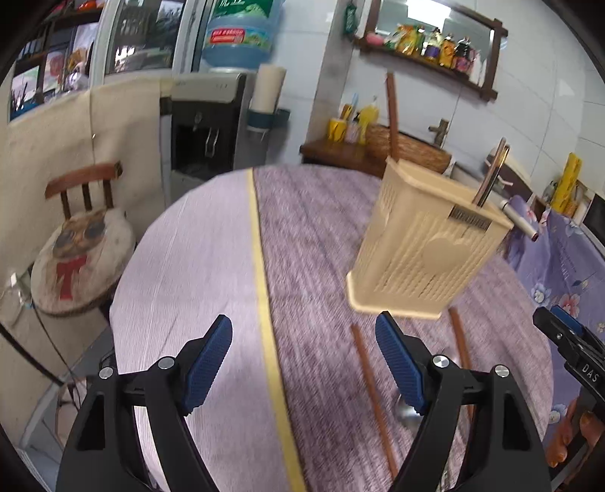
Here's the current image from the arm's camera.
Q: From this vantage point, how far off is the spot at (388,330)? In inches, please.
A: ~3.8 inches.
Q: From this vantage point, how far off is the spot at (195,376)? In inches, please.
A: ~2.6 inches.
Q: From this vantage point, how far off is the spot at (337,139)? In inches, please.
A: ~39.4 inches.
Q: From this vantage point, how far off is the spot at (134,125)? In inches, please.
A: ~22.0 inches.
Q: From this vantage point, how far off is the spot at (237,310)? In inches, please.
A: ~8.6 inches.
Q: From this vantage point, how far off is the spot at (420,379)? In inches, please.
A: ~2.5 inches.
